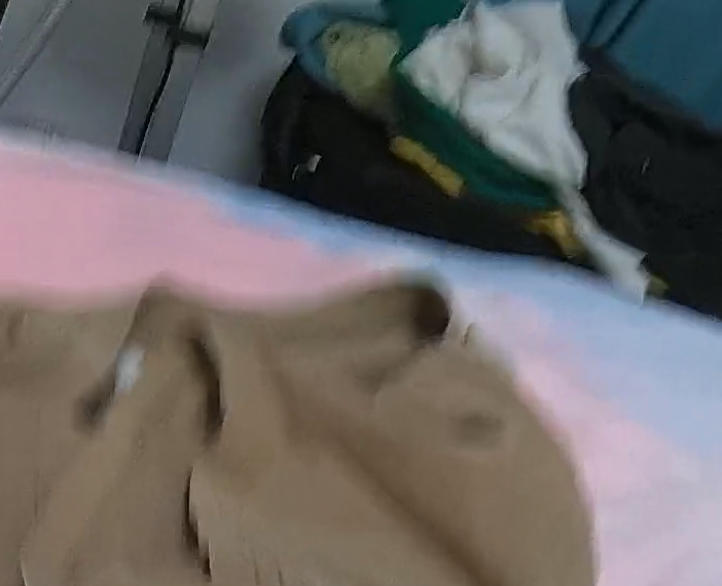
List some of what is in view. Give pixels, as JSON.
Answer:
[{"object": "tan cloth shirt", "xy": [265, 544]}]

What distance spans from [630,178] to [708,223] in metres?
0.164

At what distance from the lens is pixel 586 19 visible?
4.707ft

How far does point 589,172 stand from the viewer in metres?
1.050

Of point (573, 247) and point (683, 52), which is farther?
point (683, 52)

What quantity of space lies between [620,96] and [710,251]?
10.87 inches

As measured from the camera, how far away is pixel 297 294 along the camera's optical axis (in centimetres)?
36.6

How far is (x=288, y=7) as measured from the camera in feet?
4.708

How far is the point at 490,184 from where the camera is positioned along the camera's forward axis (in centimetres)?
104.3

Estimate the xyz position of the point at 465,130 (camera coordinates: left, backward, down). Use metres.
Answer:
(-0.135, -1.018, -0.223)

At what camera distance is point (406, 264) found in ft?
1.394

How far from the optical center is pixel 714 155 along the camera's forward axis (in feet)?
3.671

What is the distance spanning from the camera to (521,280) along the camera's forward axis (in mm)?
444

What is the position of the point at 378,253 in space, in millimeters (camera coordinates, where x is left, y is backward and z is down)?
(-10, -425, -22)

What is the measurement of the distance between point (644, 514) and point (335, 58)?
102.7cm

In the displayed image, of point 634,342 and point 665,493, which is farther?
point 634,342

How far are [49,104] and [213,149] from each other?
35.3 centimetres
